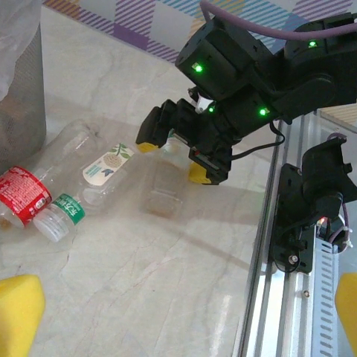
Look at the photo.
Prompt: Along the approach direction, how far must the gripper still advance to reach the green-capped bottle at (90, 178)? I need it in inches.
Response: about 10.4 in

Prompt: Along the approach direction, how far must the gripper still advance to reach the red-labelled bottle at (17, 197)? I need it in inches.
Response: about 8.6 in

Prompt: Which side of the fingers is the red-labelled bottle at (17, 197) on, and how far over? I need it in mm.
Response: 193 mm left

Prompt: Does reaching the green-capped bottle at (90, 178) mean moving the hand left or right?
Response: left

